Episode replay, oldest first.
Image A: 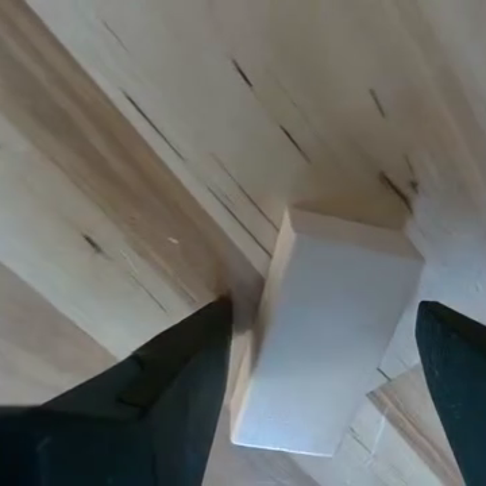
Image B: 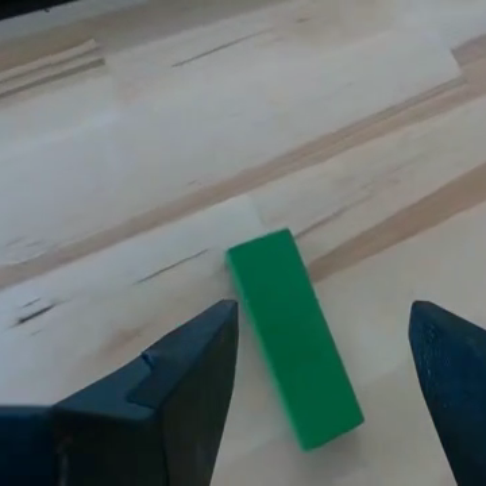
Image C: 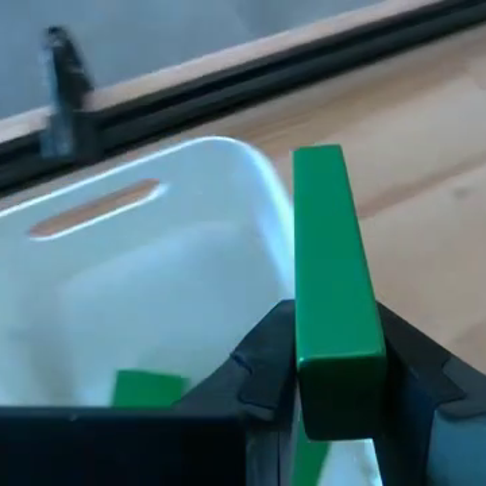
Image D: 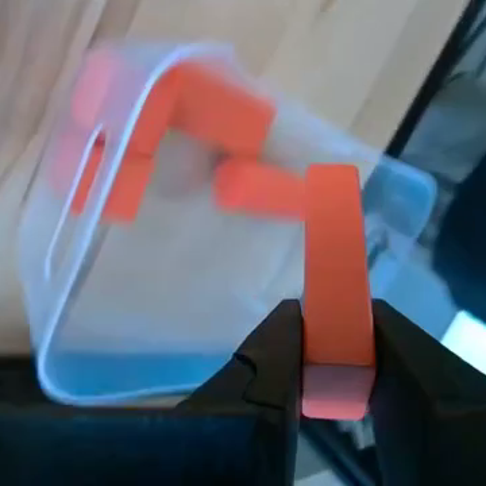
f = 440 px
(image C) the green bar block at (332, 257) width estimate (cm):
1.5
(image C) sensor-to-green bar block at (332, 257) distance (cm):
9.1
